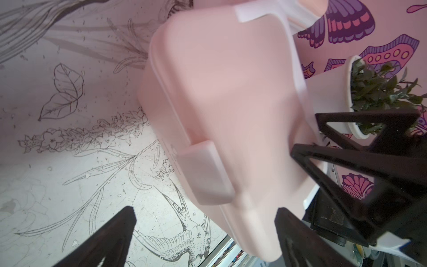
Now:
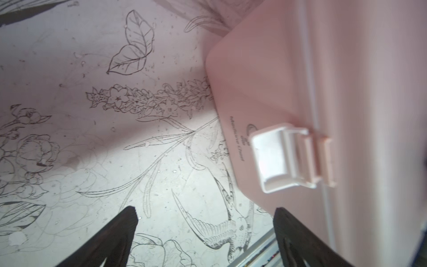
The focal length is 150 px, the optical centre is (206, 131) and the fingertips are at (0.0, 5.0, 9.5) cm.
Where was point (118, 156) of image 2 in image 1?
[57, 192]
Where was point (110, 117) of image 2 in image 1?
[46, 158]
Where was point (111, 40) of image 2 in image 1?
[40, 92]
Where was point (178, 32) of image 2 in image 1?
[108, 74]
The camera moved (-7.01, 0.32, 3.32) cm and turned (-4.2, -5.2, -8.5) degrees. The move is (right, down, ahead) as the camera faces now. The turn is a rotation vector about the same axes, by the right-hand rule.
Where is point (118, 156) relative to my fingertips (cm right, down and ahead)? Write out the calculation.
Match in image 1: (57, 192)
Lens distortion: small
With the camera's turn undone = (57, 192) rotated by (4.2, 5.2, 8.5) degrees = (79, 156)
Parallax in x = 79 - 118 = -39 px
Pixels from centre = 79 - 206 = -127 px
Depth = (focal length · move right - pixels from centre · move ahead) / parallax = (150 · (-7.01) - (-127) · 3.32) / (-39) = (-1051.5 - (-421.64)) / (-39) = -629.86 / (-39) = 16.2 cm
Right of the camera ≈ -9.6 cm
Down from the camera ≈ 2.5 cm
Offset = (right, down, depth) - fingertips = (-9.6, 2.5, 16.2) - (0.0, 5.0, 9.5) = (-9.6, -2.5, 6.7) cm
Between the fingers? no
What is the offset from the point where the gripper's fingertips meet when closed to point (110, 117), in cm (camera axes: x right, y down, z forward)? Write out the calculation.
Match in image 1: (46, 158)
Lens distortion: small
With the camera's turn undone = (46, 158) rotated by (4.2, 5.2, 8.5) degrees = (72, 124)
Parallax in x = 72 - 110 = -38 px
Pixels from centre = 72 - 206 = -134 px
Depth = (focal length · move right - pixels from centre · move ahead) / parallax = (150 · (-7.01) - (-134) · 3.32) / (-38) = (-1051.5 - (-444.88)) / (-38) = -606.62 / (-38) = 16.0 cm
Right of the camera = (x - centre x) · depth / focal length = (110 - 206) · 16.0 / 150 = -10.2 cm
Down from the camera = (y - centre y) · depth / focal length = (117 - 131) · 16.0 / 150 = -1.5 cm
Offset = (right, down, depth) - fingertips = (-10.2, -1.5, 16.0) - (0.0, 5.0, 9.5) = (-10.2, -6.5, 6.5) cm
Between the fingers? no
